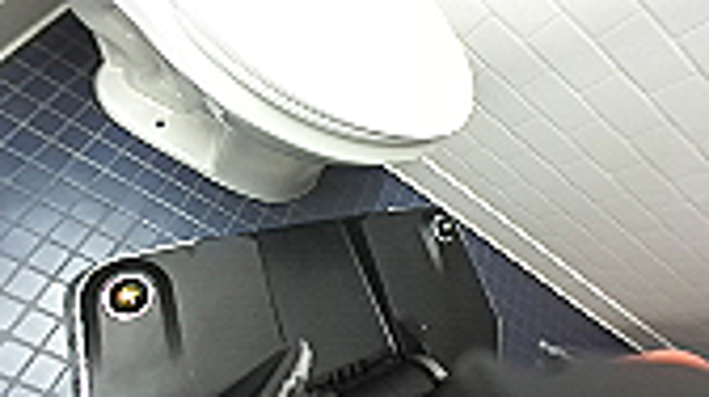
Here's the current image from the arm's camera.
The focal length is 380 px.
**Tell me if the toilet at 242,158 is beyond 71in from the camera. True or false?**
false

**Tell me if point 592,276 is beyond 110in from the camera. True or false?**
false

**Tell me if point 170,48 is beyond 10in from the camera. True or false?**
true

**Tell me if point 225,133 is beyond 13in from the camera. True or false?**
true

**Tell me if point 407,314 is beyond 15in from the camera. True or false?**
true

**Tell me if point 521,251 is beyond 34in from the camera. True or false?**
true

